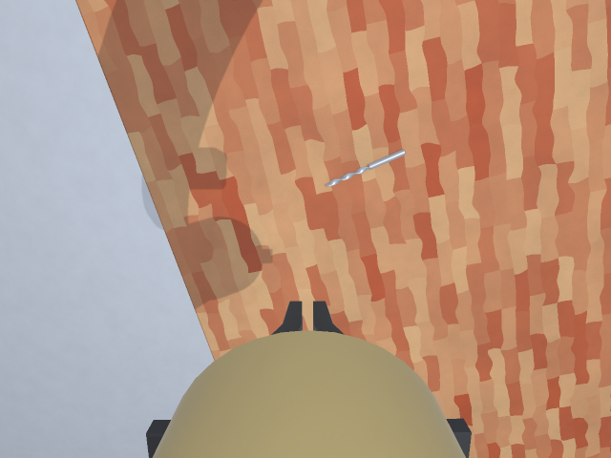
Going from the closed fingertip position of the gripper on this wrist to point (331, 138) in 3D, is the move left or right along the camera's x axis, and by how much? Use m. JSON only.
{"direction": "right", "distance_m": 0.023}

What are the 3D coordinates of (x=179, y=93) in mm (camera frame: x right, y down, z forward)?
(-110, -118, 318)

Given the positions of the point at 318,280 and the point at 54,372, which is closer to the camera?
the point at 318,280

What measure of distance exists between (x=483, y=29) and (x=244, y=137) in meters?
0.218

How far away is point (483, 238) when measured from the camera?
0.356 metres

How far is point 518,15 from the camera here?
0.295 m

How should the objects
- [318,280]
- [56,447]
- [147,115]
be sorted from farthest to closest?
[56,447] > [318,280] > [147,115]

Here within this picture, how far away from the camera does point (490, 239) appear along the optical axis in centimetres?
35.7

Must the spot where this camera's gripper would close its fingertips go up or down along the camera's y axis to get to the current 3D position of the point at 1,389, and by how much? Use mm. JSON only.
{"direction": "down", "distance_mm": 575}

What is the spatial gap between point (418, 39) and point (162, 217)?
278 mm

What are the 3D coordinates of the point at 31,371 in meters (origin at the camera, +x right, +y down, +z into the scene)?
(-1.031, 0.538, 1.379)

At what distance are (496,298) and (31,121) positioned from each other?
50.81 inches

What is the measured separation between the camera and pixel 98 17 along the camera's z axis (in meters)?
0.300

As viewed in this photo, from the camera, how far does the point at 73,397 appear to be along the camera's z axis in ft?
4.647

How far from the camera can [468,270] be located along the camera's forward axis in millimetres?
368

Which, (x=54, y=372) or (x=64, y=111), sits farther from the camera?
(x=54, y=372)

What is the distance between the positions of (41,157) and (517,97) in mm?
1279

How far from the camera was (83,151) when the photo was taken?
1110 mm

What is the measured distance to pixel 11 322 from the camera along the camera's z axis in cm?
131.1

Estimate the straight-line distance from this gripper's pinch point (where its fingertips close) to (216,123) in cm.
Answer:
22.4

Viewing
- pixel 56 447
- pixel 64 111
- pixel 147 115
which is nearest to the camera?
pixel 147 115

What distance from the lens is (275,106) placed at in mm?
320

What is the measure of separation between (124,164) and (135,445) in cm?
114.9

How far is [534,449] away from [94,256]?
4.154 feet

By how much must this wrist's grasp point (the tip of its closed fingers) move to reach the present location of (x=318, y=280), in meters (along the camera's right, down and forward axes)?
(0.012, 0.008, 0.206)

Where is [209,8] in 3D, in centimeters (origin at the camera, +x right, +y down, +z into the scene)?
(-7.8, -17.9, 29.6)
